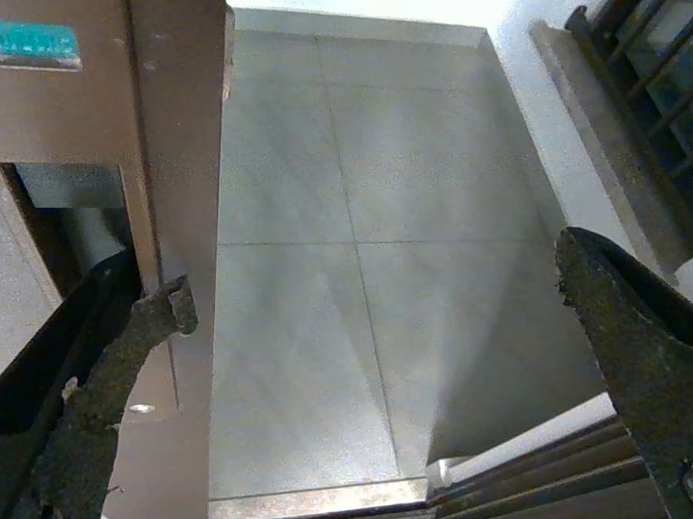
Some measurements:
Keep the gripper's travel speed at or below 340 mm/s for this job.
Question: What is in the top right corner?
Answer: A dark barred grille

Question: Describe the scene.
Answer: The gripper's two dark, worn jaws reach in over a grey tiled floor bordered by a white wall. A brown panel stands on the left, and dark bars are visible at the upper right. Brown rail-like strips run along the bottom right.

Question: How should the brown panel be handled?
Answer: Move it slowly and gently, keeping the gripper's rough jaws from scraping its surface.

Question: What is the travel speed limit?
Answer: 340 mm/s

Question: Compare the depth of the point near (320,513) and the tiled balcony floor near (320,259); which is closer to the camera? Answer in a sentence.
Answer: Pretty sure it's the point near (320,513).

